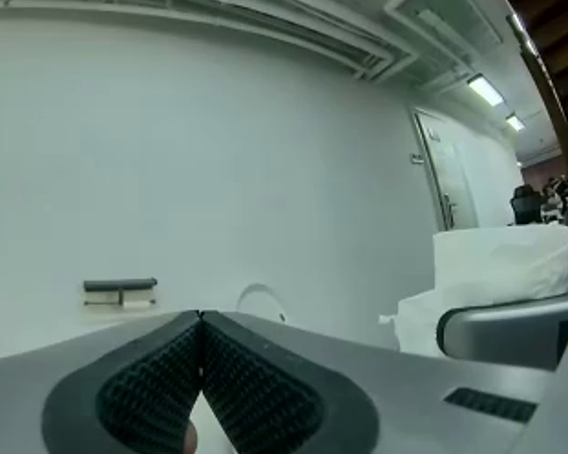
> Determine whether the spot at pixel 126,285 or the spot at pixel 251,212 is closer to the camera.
spot at pixel 126,285
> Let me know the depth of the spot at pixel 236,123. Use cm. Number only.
158
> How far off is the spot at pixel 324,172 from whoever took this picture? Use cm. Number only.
196
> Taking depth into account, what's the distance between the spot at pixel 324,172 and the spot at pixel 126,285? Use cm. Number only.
146
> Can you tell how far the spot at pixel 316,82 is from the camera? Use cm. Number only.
211
